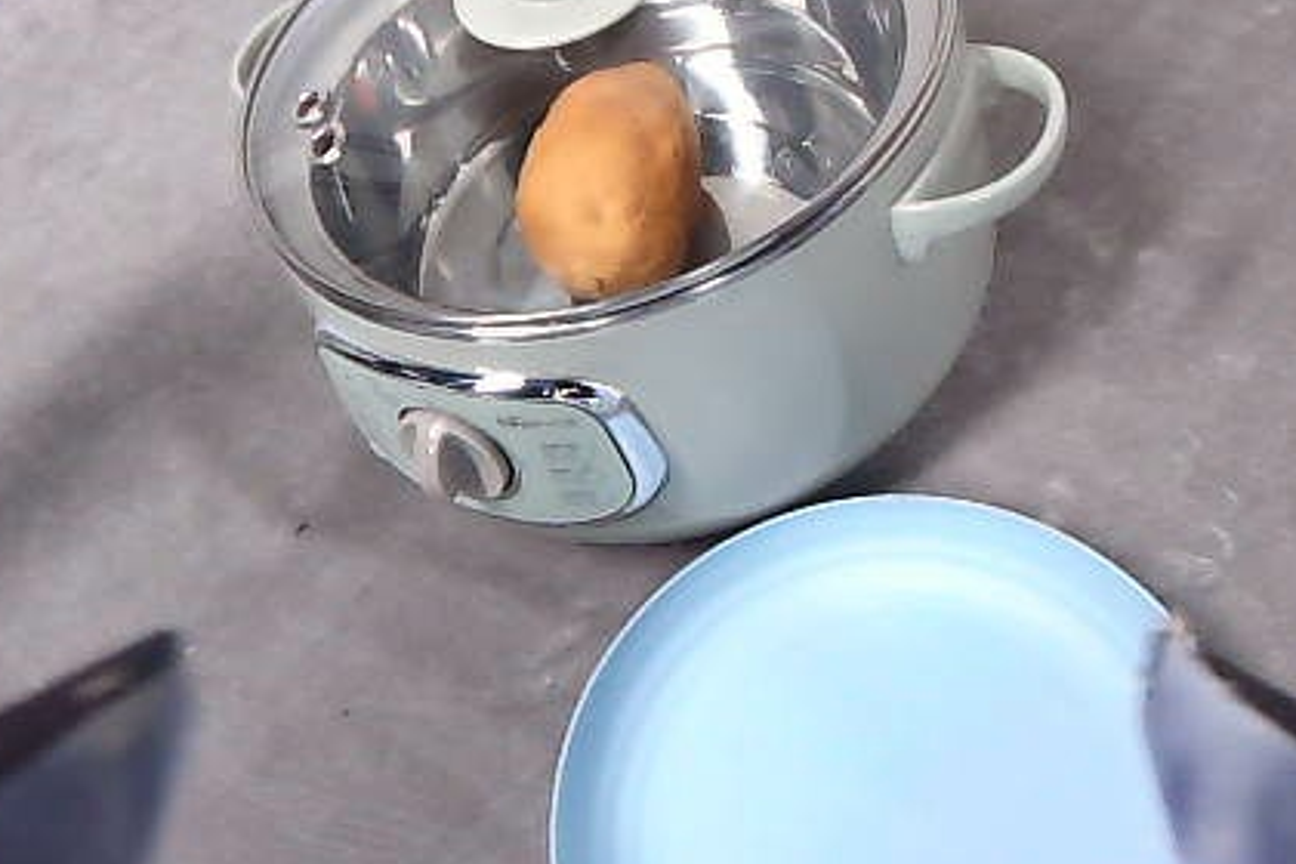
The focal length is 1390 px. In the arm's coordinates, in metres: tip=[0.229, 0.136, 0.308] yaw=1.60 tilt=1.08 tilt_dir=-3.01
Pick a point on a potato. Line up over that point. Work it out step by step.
Potato: pixel (606, 183)
Going straight down, the gripper lands: below the picture
Error right in the picture ≈ -0.056 m
Error up in the picture ≈ 0.293 m
Picture right, in the arm's axes = (cos(yaw), sin(yaw)) = (cos(1.60), sin(1.60)) = (-0.029, 1.000)
Picture up, in the arm's axes = (-sin(yaw), cos(yaw)) = (-1.000, -0.029)
Move = error right × picture right + error up × picture up = -0.056 × (-0.029, 1.000) + 0.293 × (-1.000, -0.029) = (-0.291, -0.064) m
Goal = tip + move = (0.229, 0.136) + (-0.291, -0.064) = (-0.062, 0.072) m
Length of the move = √((-0.291)² + (-0.064)²) = 0.298 m
Lined up before moving (within 0.02 m)? 0.298 ≥ 0.02, so no
